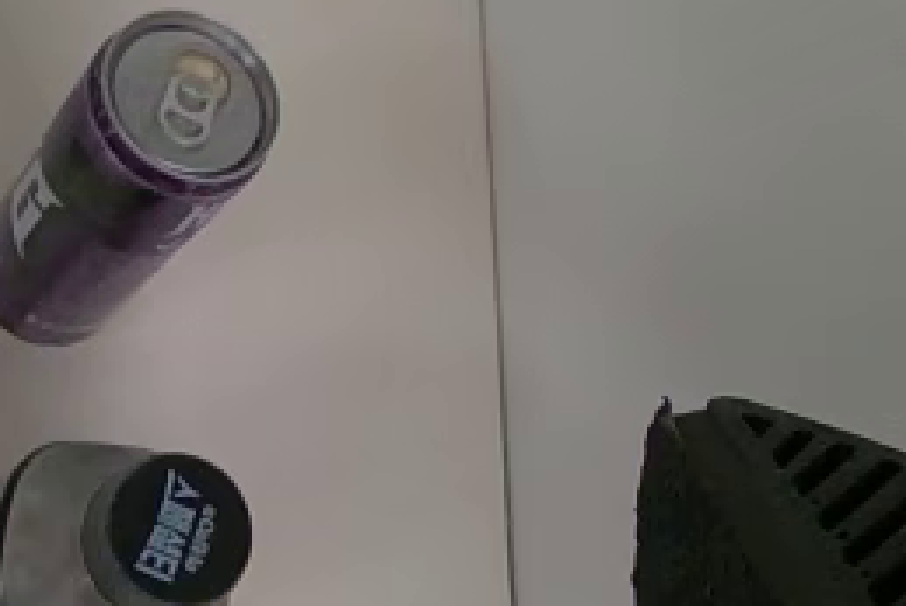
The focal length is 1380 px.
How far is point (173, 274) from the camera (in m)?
0.55
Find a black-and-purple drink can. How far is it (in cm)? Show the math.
Location: (169, 127)
Edge pixels: (46, 130), (194, 229)
Apparent size = √((194 − 46)² + (229 − 130)²) = 178 px
Physical size ≈ 5.3 cm
Distance = focal length × physical size / apparent size = 1380 × 5.3 / 178 = 41.1 cm
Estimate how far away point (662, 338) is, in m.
0.51
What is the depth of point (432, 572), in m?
0.55
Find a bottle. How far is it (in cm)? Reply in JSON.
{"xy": [82, 583], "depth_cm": 35.0}
